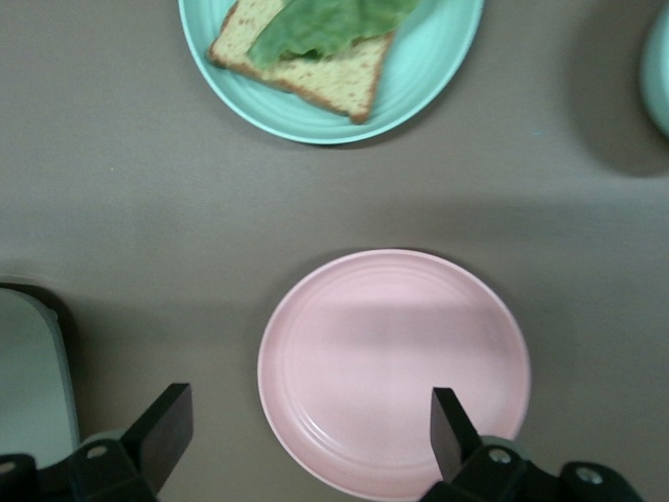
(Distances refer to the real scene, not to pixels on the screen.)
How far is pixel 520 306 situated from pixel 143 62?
33.7 cm

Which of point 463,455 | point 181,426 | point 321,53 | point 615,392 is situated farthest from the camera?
point 615,392

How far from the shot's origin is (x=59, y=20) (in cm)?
29.9

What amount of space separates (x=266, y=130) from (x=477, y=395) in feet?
0.840

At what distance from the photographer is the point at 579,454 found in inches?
12.60

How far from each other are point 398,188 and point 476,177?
0.185 feet

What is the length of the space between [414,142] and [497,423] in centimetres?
22.2

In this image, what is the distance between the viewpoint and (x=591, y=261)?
297mm

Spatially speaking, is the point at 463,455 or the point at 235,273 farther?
the point at 235,273

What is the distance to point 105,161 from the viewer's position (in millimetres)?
313

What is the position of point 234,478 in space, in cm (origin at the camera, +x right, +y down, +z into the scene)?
(-8.9, 19.3, 34.8)

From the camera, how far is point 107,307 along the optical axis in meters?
0.332

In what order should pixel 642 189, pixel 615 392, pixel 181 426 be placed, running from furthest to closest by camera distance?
pixel 615 392 > pixel 642 189 > pixel 181 426

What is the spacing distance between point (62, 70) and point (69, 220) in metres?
0.113

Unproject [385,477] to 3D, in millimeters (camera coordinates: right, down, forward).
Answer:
(38, 180, 326)

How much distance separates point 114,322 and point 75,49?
0.213 metres

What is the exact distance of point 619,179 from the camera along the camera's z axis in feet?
0.938

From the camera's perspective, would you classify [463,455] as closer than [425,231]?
Yes

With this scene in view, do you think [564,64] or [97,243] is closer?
[564,64]

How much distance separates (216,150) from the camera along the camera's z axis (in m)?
0.305

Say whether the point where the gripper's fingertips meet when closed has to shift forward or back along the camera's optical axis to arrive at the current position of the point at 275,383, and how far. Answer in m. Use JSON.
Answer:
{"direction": "forward", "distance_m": 0.156}

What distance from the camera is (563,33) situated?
0.274m

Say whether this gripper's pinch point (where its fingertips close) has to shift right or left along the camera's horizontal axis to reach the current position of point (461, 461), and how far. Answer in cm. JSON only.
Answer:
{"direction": "right", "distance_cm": 4.5}

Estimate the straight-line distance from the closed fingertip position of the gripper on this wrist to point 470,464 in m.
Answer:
0.077

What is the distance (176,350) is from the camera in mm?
333

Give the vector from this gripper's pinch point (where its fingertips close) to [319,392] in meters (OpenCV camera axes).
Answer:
(-0.005, 0.049, 0.164)

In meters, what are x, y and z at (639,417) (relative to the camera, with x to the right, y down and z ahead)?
(0.234, 0.126, 0.311)
